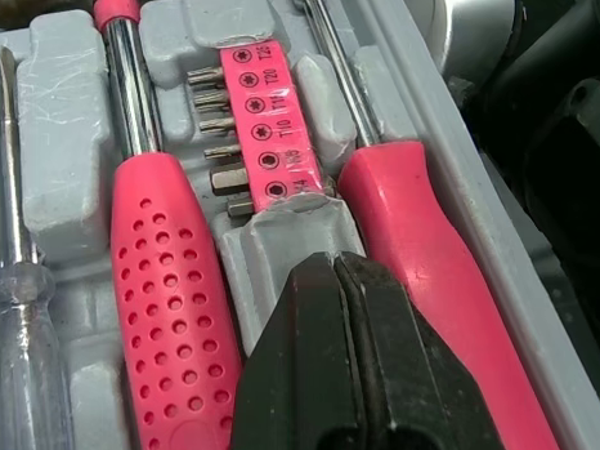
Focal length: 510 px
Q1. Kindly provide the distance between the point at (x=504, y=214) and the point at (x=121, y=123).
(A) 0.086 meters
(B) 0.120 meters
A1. (A)

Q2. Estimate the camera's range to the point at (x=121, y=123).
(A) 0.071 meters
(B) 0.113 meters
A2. (B)

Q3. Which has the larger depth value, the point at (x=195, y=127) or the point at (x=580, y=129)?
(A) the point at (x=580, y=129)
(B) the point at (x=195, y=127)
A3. (A)

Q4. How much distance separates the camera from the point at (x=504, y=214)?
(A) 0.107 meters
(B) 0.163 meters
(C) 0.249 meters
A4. (A)

